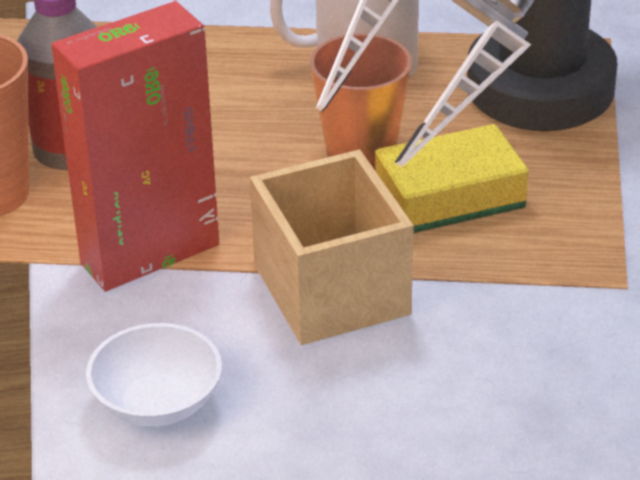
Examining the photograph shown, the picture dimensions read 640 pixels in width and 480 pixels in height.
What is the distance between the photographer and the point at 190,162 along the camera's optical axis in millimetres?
1221

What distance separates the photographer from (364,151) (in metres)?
1.33

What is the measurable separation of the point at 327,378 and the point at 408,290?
8.4 cm

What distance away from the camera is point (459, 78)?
0.96 meters

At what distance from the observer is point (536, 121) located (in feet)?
4.50

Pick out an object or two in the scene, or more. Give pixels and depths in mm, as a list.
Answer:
- sponge [456,178]: 1277 mm
- bin [337,268]: 1167 mm

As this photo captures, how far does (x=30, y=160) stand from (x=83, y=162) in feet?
0.64

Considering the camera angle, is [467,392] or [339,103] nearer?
[467,392]

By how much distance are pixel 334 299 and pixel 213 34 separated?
1.281 feet

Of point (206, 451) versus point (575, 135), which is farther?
point (575, 135)

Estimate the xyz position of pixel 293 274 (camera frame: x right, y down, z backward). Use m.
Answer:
(-0.017, 0.022, -1.169)

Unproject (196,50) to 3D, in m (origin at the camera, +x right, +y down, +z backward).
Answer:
(-0.080, -0.123, -1.171)

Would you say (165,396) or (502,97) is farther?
(502,97)

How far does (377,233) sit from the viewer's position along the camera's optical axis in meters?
1.16

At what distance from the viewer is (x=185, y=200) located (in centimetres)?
123.7

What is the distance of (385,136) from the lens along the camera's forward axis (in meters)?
1.32

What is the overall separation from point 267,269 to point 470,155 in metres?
0.18

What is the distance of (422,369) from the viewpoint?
3.867 feet
